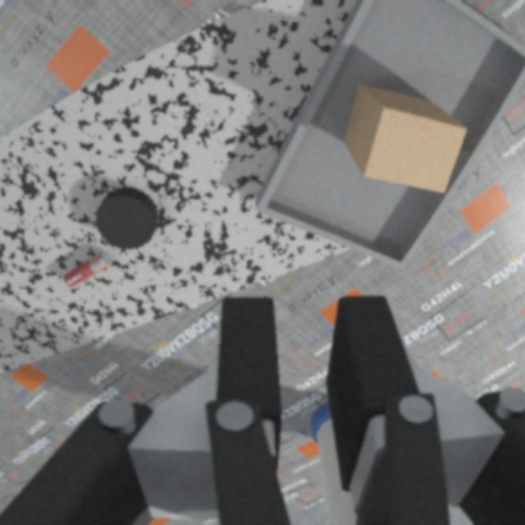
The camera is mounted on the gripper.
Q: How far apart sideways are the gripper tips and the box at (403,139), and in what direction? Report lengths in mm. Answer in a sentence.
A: To line the gripper up with the box at (403,139), it needs to move 91 millimetres right.
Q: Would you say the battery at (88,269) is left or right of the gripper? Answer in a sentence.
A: In the photo, the battery at (88,269) is found to the left of the gripper.
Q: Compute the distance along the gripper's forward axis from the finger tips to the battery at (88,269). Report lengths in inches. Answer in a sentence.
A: Looking down the gripper's axis, the fingertips are behind the battery at (88,269) by 10.9 inches.
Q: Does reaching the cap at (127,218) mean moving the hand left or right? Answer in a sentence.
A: For alignment with the cap at (127,218), the direction of travel is left.
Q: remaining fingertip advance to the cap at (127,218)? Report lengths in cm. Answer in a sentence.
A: Along the gripper's pointing direction, the cap at (127,218) lies ahead of the fingertips by 27.3 centimetres.
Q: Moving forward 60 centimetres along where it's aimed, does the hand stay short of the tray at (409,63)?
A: No.
